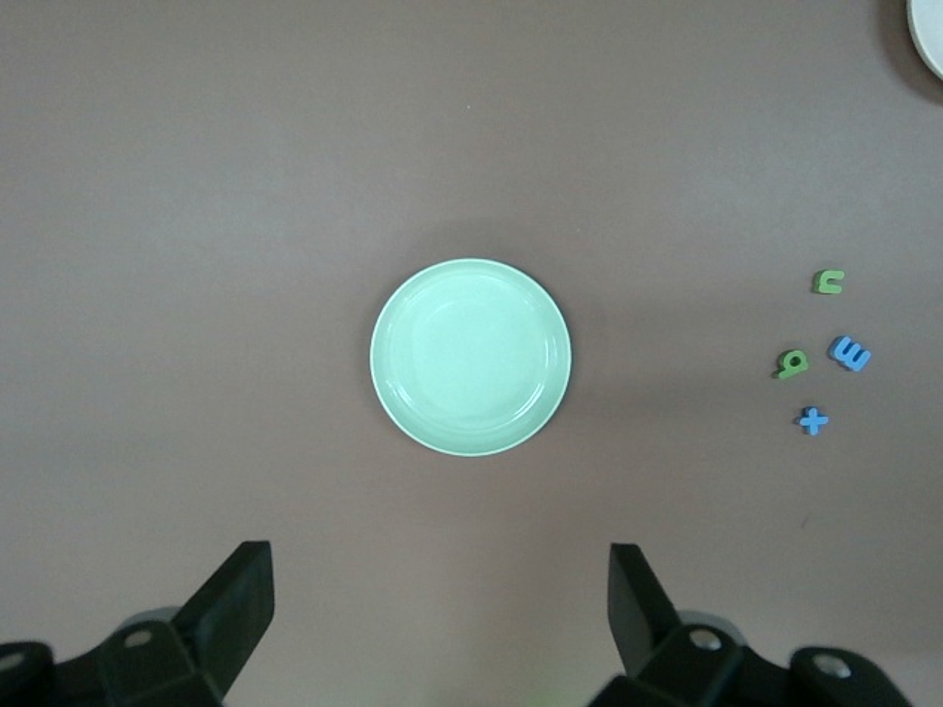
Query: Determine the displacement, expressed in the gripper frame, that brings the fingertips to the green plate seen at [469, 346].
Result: 0.2cm to the right / 3.8cm up / 42.9cm forward.
